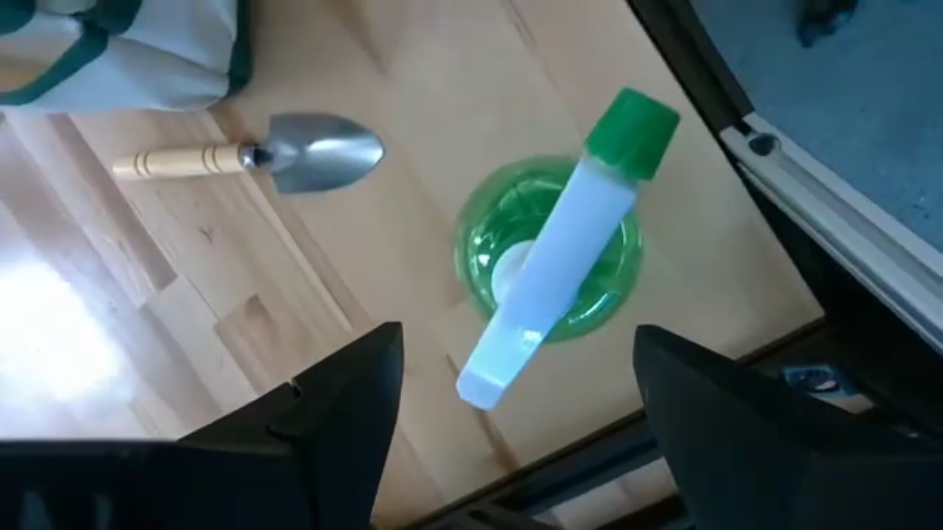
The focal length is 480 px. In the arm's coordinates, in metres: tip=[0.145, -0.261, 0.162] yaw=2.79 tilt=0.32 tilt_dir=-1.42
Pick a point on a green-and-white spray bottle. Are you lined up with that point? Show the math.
Green-and-white spray bottle: at (548, 243)
Spot straight below the gripper: (523, 336)
Offset right in the picture ≈ 0.007 m
Offset up in the picture ≈ 0.025 m
Picture right, in the arm's axes = (cos(yaw), sin(yaw)) = (cos(2.79), sin(2.79)) = (-0.939, 0.344)
Picture up, in the arm's axes = (-sin(yaw), cos(yaw)) = (-0.344, -0.939)
Move = offset right × picture right + offset up × picture up = 0.007 × (-0.939, 0.344) + 0.025 × (-0.344, -0.939) = (-0.015, -0.021) m
New position = tip + move = (0.145, -0.261) + (-0.015, -0.021) = (0.130, -0.282) m
Distance to move = √((-0.015)² + (-0.021)²) = 0.026 m
Lined up (within 0.02 m)? 0.026 ≥ 0.02, so no
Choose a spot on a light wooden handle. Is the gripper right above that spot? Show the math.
Light wooden handle: at (208, 161)
Spot straight below the gripper: (523, 336)
Offset right in the picture ≈ -0.194 m
Offset up in the picture ≈ 0.073 m
Picture right, in the arm's axes = (cos(yaw), sin(yaw)) = (cos(2.79), sin(2.79)) = (-0.939, 0.344)
Picture up, in the arm's axes = (-sin(yaw), cos(yaw)) = (-0.344, -0.939)
Move = offset right × picture right + offset up × picture up = -0.194 × (-0.939, 0.344) + 0.073 × (-0.344, -0.939) = (0.157, -0.135) m
New position = tip + move = (0.145, -0.261) + (0.157, -0.135) = (0.302, -0.396) m
Distance to move = √(0.157² + (-0.135)²) = 0.207 m
Lined up (within 0.02 m)? 0.207 ≥ 0.02, so no
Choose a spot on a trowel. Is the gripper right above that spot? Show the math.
Trowel: at (318, 153)
Spot straight below the gripper: (523, 336)
Offset right in the picture ≈ -0.129 m
Offset up in the picture ≈ 0.076 m
Picture right, in the arm's axes = (cos(yaw), sin(yaw)) = (cos(2.79), sin(2.79)) = (-0.939, 0.344)
Picture up, in the arm's axes = (-sin(yaw), cos(yaw)) = (-0.344, -0.939)
Move = offset right × picture right + offset up × picture up = -0.129 × (-0.939, 0.344) + 0.076 × (-0.344, -0.939) = (0.095, -0.116) m
New position = tip + move = (0.145, -0.261) + (0.095, -0.116) = (0.240, -0.377) m
Distance to move = √(0.095² + (-0.116)²) = 0.150 m
Lined up (within 0.02 m)? 0.150 ≥ 0.02, so no
